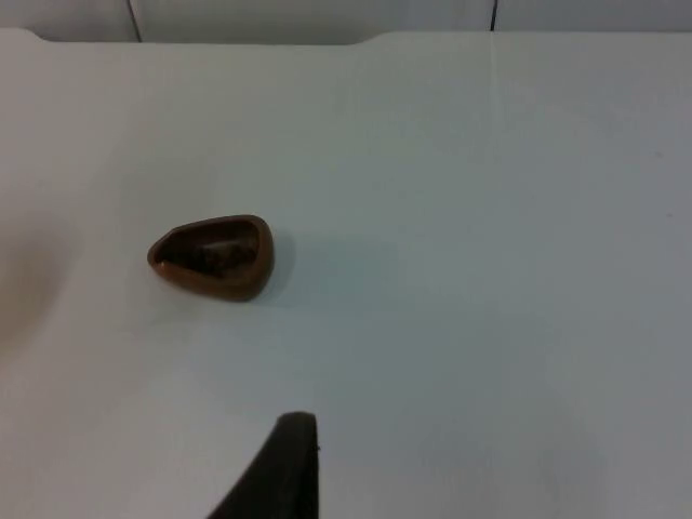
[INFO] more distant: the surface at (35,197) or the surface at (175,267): the surface at (35,197)
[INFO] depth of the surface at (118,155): 60.9cm
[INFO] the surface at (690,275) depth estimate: 48.7cm
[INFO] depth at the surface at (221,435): 42.0cm
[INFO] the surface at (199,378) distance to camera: 44.8cm
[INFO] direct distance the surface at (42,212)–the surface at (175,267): 16.3cm
